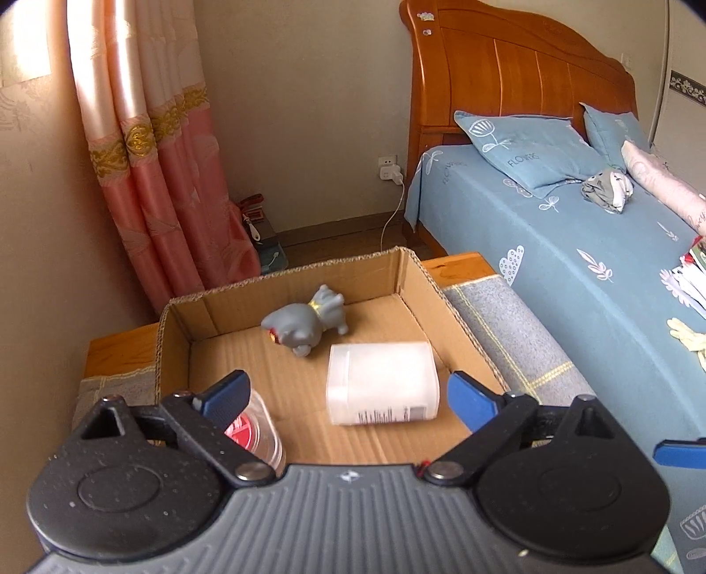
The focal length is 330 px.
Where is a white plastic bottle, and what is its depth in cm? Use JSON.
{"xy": [382, 382], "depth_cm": 23.8}
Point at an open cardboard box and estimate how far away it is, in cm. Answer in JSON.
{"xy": [406, 274], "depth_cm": 34.3}
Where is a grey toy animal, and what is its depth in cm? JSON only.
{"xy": [305, 325], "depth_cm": 28.8}
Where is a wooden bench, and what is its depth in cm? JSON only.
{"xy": [459, 265], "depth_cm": 42.9}
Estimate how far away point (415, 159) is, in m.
1.143
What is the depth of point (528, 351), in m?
0.325
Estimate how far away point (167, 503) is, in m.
0.046
